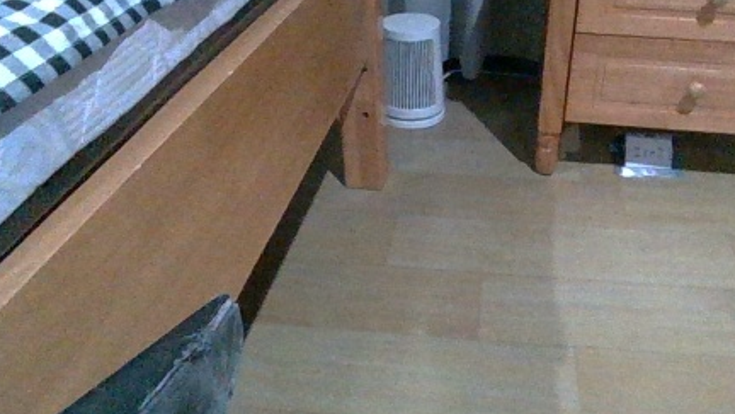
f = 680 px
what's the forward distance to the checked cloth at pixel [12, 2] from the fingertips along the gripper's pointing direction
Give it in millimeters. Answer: approximately 239 mm
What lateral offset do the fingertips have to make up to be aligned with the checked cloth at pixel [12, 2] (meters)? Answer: left by 0.213 m
